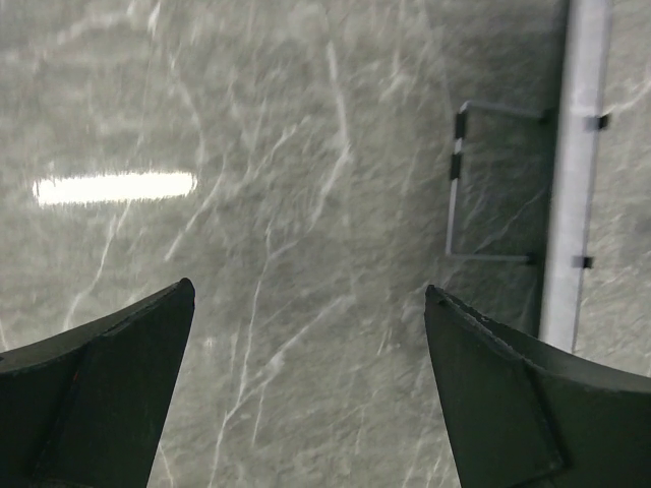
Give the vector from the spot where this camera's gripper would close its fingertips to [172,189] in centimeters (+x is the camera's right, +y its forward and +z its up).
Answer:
(-11.5, 16.6, 6.3)

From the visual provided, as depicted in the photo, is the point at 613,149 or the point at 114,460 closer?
the point at 114,460

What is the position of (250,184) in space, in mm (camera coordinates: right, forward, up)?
(-61, 333, 52)

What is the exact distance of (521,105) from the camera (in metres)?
0.404

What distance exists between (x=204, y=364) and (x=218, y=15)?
28.5cm

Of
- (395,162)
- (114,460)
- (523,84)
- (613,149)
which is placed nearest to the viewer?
(114,460)

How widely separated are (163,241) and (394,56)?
25.8cm

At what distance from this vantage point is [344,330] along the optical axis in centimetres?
37.3

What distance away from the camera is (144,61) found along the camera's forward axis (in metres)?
0.299

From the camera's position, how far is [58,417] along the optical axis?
0.075 meters

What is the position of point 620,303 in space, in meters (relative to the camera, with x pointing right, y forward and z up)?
(0.361, 0.478, -0.069)

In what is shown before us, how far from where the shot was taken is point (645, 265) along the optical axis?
1.588ft

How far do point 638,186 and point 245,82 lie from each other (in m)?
0.463

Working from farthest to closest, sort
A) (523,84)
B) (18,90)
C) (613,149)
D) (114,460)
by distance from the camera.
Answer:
(613,149)
(523,84)
(18,90)
(114,460)

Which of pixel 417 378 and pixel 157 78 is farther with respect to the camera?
pixel 417 378

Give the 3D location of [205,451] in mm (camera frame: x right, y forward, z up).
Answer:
(-104, 347, -181)

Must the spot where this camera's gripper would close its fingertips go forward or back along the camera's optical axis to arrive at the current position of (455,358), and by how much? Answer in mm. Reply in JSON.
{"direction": "back", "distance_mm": 35}

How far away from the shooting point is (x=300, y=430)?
0.372 meters

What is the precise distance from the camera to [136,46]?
29.7 cm

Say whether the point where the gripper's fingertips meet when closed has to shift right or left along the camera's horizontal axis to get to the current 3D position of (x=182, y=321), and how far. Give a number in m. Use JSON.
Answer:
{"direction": "left", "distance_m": 0.043}

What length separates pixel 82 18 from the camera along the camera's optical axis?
28.5 cm

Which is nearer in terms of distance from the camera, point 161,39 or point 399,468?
point 161,39

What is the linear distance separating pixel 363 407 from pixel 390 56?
33.1 centimetres

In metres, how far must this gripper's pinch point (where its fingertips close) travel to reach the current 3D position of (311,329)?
0.222

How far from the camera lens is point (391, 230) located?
0.376 meters

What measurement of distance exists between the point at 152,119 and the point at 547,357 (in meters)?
0.311

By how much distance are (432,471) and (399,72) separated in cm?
40.7
